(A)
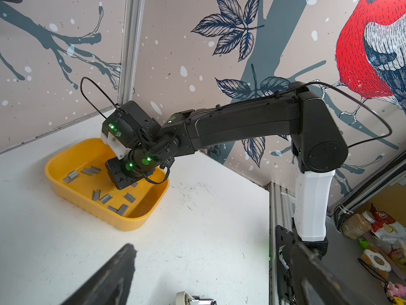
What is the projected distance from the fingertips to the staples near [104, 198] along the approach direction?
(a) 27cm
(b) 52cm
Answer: (a) 27cm
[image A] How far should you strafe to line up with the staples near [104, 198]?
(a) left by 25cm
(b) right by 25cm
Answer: (a) left by 25cm
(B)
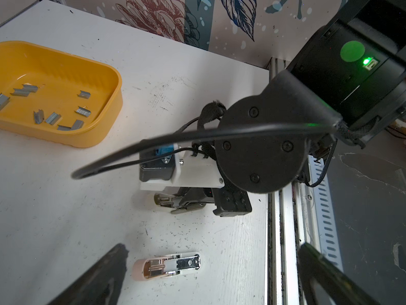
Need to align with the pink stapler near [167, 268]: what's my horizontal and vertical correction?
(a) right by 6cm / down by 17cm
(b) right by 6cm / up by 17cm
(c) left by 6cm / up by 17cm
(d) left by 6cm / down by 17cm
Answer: (d) left by 6cm / down by 17cm
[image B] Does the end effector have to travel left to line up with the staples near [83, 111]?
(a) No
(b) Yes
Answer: (b) Yes
